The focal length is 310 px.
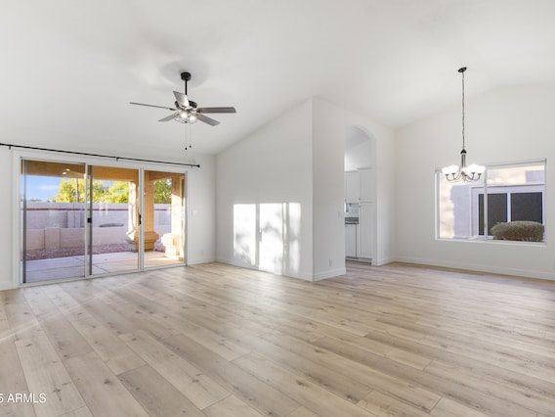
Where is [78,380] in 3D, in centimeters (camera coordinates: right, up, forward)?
(-144, -125, 231)

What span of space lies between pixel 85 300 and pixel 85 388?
2572 mm

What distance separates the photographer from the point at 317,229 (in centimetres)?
540

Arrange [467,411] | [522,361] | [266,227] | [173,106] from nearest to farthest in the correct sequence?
[467,411], [522,361], [173,106], [266,227]

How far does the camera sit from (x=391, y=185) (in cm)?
736

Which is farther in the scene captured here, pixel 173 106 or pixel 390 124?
pixel 390 124

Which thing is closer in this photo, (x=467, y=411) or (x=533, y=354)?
(x=467, y=411)

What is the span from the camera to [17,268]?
5.13 meters

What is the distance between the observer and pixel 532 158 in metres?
5.56

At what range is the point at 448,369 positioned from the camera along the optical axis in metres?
2.33

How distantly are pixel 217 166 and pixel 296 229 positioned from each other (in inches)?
120

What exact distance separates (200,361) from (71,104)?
166 inches

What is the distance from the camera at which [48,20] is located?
317cm

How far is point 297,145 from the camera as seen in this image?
5607 mm

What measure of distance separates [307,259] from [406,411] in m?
3.62

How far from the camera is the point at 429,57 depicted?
14.9 ft

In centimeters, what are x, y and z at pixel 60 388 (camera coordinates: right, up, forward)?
(-151, -125, 221)

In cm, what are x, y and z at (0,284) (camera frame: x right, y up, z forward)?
(-433, -118, 500)

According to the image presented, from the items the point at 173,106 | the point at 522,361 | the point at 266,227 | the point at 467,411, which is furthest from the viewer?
the point at 266,227

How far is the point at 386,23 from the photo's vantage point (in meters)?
3.74

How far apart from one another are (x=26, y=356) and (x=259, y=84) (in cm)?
421

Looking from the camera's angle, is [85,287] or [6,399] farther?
[85,287]

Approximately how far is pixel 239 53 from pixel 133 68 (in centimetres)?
138
